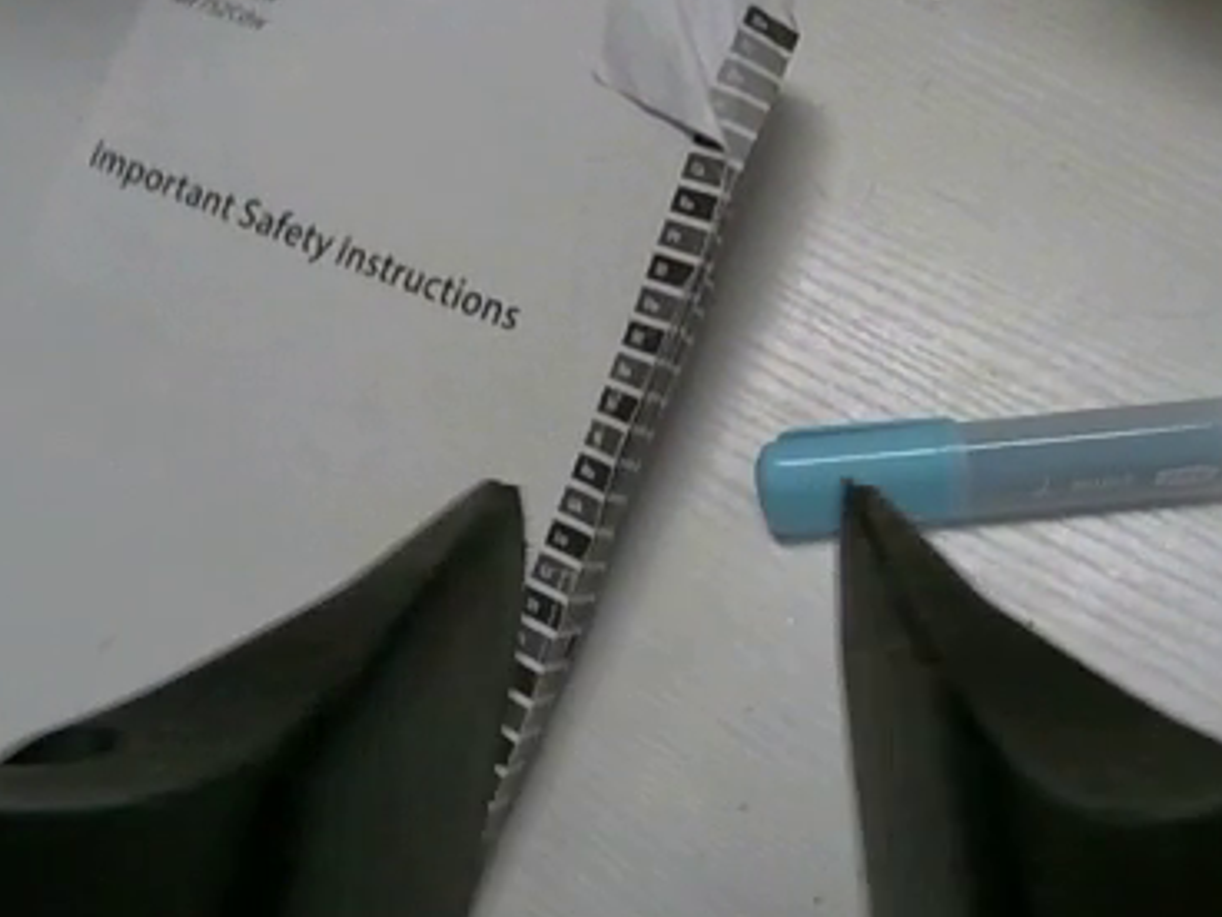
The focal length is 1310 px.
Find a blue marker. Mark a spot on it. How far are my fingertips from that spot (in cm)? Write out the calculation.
Where the fingertips would meet: pixel (679, 516), depth ≈ 14.9 cm
Blue marker: pixel (944, 470), depth ≈ 27.7 cm
Ahead = object depth − fingertip depth = 27.7 − 14.9 = 12.8 cm
Right of the fingertips ≈ 5.1 cm
Down from the fingertips ≈ 0.4 cm
Straight-line distance = √(ahead² + right² + down²) = √(12.8² + 5.1² + 0.4²) = 13.8 cm
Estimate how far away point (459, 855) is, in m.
0.12
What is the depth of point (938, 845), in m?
0.09
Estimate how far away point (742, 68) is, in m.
0.28
